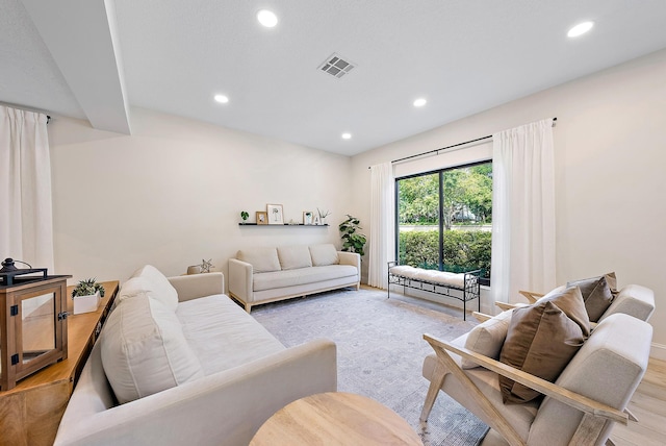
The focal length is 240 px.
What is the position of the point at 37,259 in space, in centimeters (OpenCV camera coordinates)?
(-311, 39, 256)

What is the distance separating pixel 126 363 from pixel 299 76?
2648mm

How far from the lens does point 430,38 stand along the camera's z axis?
2.01 meters

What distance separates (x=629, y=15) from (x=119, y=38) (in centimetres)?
393

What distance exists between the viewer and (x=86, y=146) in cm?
290

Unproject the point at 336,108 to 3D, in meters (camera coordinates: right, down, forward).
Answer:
(0.05, -1.53, 3.26)

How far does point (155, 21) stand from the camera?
1.84m

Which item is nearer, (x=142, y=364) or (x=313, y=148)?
(x=142, y=364)

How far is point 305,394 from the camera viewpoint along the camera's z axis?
1.11 metres

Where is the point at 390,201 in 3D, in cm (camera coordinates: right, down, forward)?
(108, -40, 454)

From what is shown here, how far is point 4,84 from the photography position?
2.20 metres

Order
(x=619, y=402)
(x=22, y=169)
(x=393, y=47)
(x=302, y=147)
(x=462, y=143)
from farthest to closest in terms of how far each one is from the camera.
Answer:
1. (x=302, y=147)
2. (x=462, y=143)
3. (x=22, y=169)
4. (x=393, y=47)
5. (x=619, y=402)

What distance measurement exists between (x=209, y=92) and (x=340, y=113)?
1.64 metres

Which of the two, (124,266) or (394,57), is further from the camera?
(124,266)

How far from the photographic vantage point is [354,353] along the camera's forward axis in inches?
88.9

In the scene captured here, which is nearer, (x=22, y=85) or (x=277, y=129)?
(x=22, y=85)

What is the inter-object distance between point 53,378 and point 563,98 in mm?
4397

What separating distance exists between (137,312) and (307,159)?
13.4 feet

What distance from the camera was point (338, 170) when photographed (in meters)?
5.28

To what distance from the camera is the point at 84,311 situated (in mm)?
1631

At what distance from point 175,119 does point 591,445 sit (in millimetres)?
4678

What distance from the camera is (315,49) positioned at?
2131 mm

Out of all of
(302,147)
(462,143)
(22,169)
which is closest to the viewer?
(22,169)
